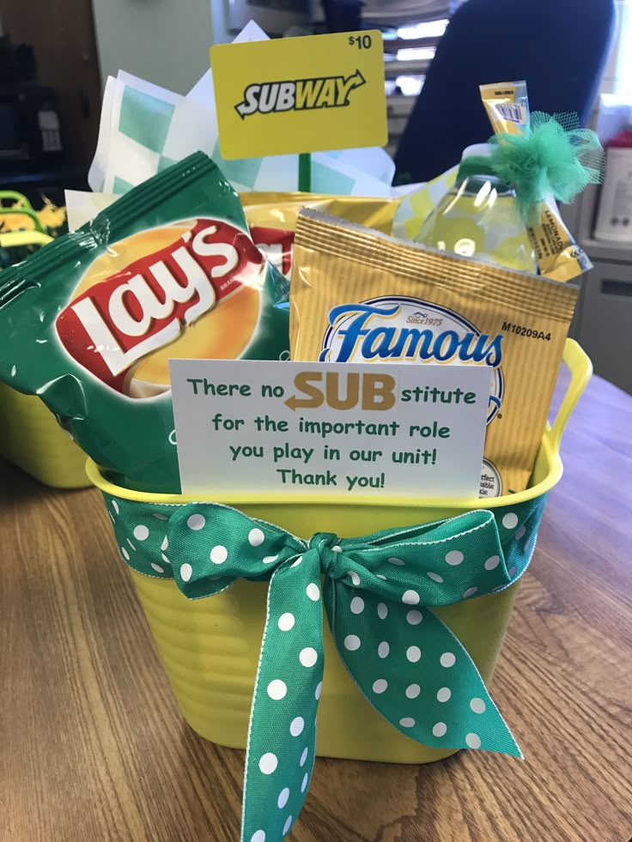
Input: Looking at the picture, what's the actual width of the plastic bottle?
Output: Around 6 cm, I'd say.
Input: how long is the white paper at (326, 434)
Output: Somewhere around 12 cm.
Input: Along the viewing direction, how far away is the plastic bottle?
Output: Around 51 cm.
